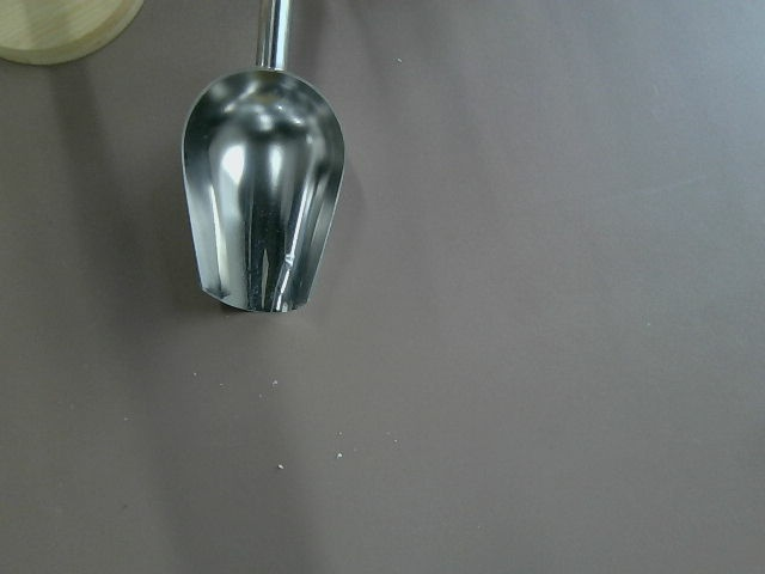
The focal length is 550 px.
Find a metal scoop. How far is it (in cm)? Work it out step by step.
Pixel: (264, 150)
Opposite edges: (183, 156), (343, 156)
Apparent size = 343 − 183 = 160 px
Physical size ≈ 9.6 cm
Distance from the camera = focal length × physical size ÷ apparent size = 550 × 9.6 ÷ 160 = 33.0 cm
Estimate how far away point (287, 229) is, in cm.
34.6
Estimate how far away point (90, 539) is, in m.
0.36
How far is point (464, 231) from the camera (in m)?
0.37
